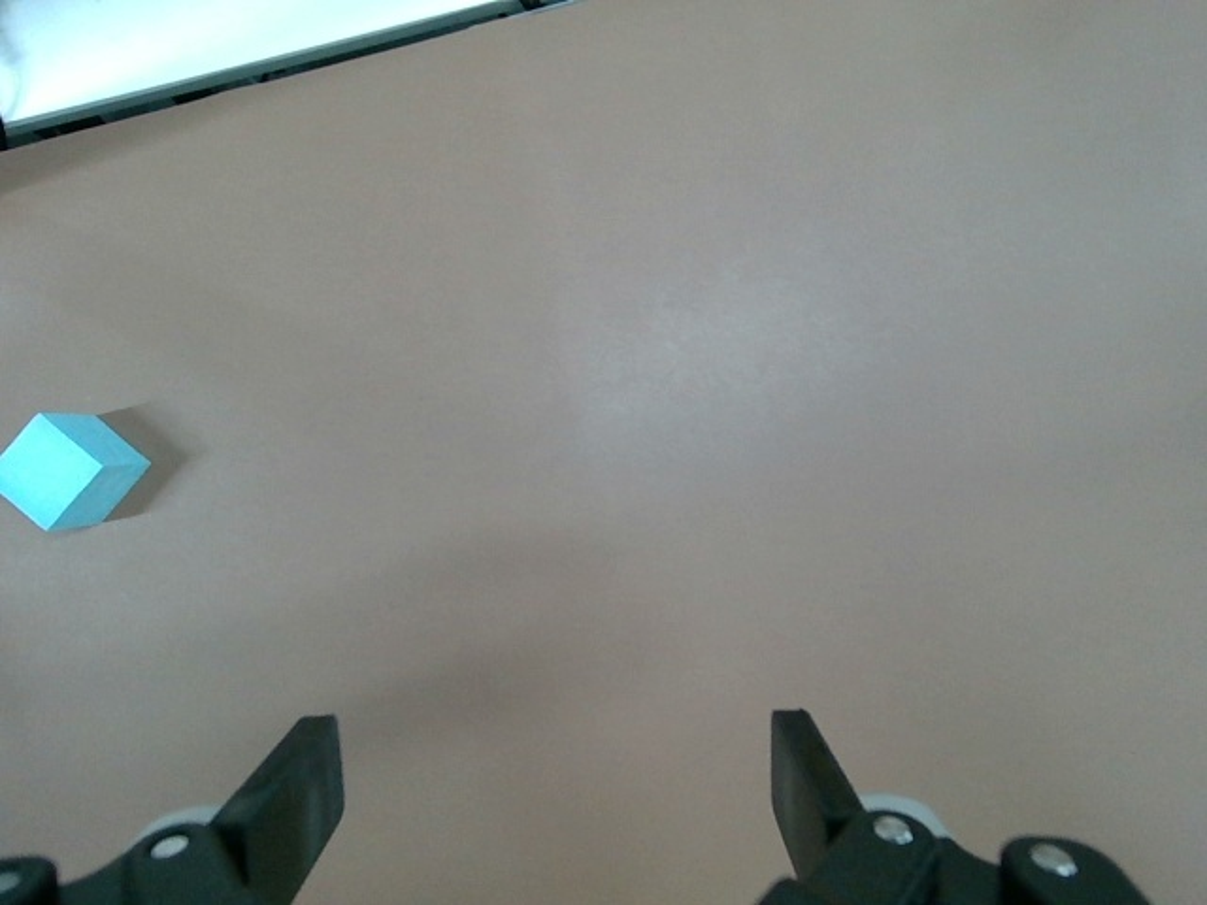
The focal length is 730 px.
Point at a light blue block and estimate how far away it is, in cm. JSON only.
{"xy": [68, 470], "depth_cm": 51.0}
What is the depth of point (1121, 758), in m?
0.60
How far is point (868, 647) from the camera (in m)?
0.59
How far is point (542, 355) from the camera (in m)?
0.58
